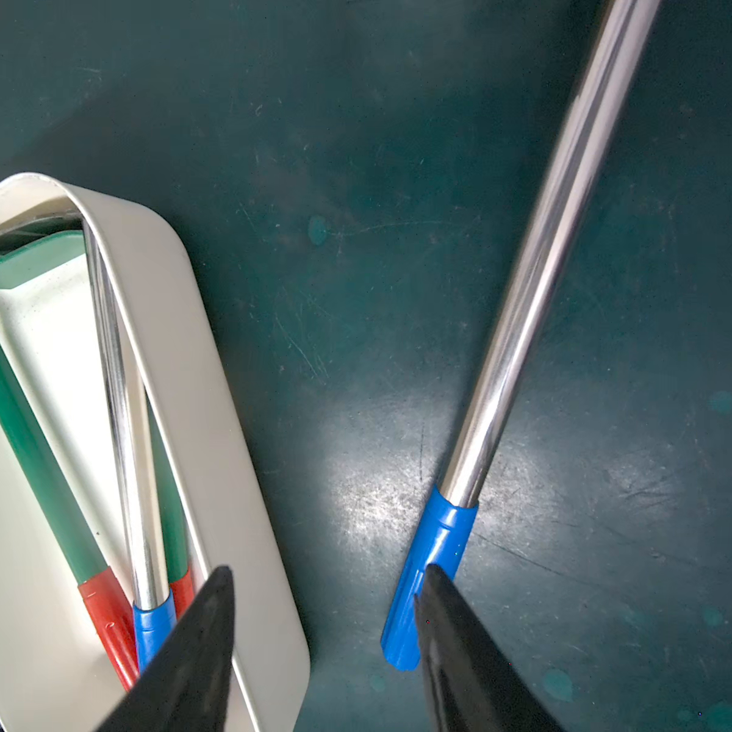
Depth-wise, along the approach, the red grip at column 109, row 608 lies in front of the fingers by 14.2 cm.
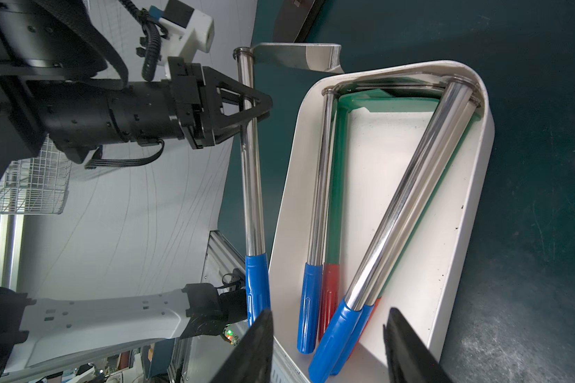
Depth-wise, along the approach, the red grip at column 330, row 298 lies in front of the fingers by 17.7 cm.
